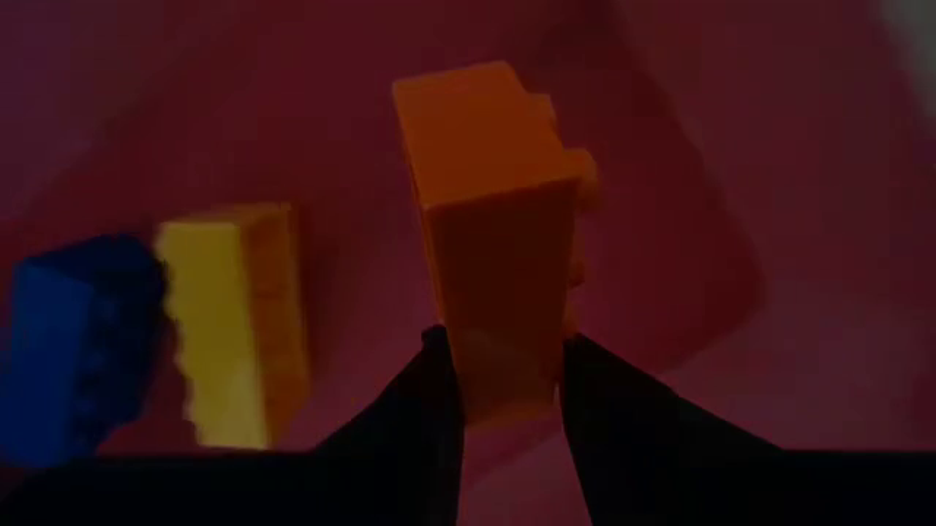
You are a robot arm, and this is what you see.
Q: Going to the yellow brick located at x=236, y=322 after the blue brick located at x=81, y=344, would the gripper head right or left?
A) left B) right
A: B
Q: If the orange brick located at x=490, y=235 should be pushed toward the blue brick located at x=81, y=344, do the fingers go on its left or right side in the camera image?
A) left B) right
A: B
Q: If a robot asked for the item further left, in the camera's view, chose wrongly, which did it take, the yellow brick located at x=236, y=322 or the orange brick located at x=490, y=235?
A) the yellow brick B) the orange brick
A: B
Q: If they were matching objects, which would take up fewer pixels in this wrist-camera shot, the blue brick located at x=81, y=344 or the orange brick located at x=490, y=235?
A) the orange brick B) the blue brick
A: B
